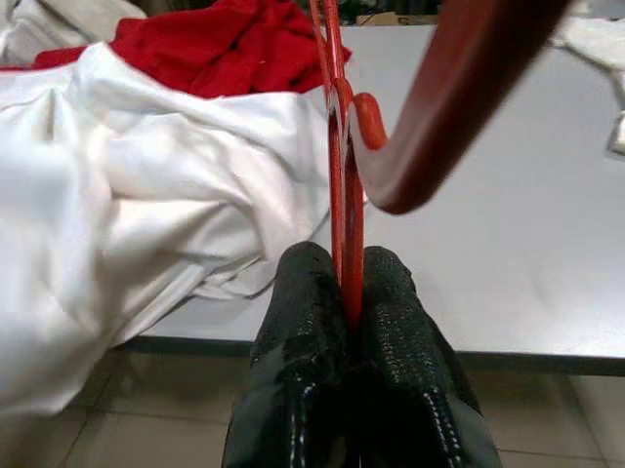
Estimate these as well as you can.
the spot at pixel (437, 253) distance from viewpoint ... 9.7 in.
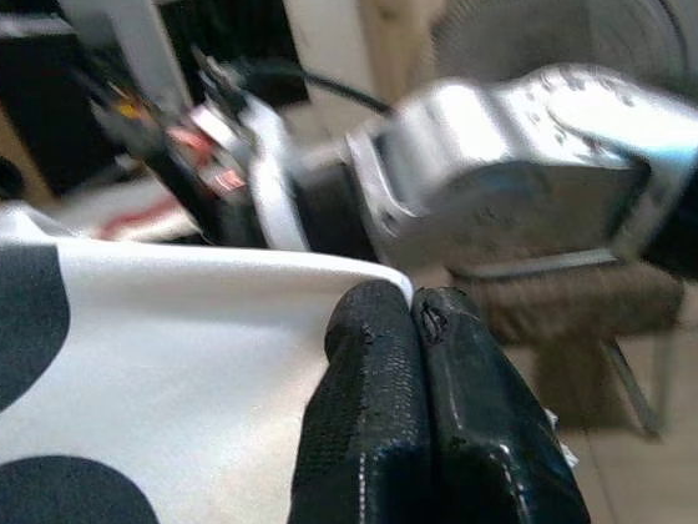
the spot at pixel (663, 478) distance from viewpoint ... 31.4 in.
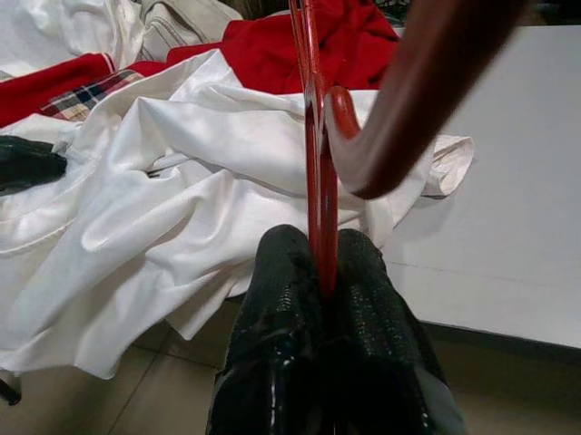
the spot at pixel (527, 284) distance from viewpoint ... 8.7 in.
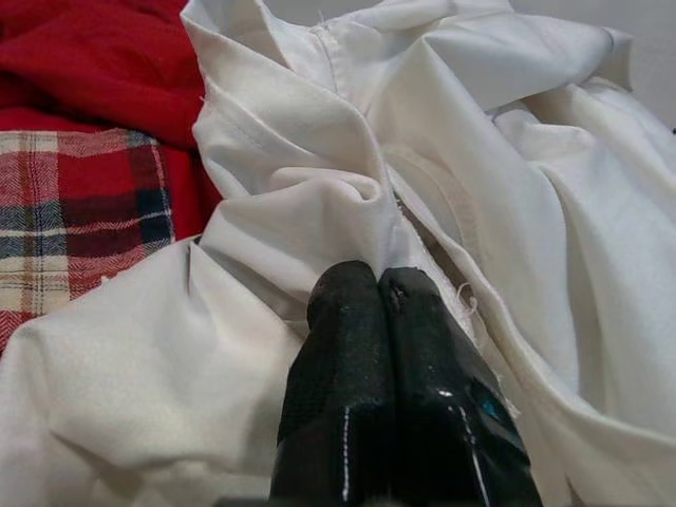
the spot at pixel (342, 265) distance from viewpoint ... 3.8 in.
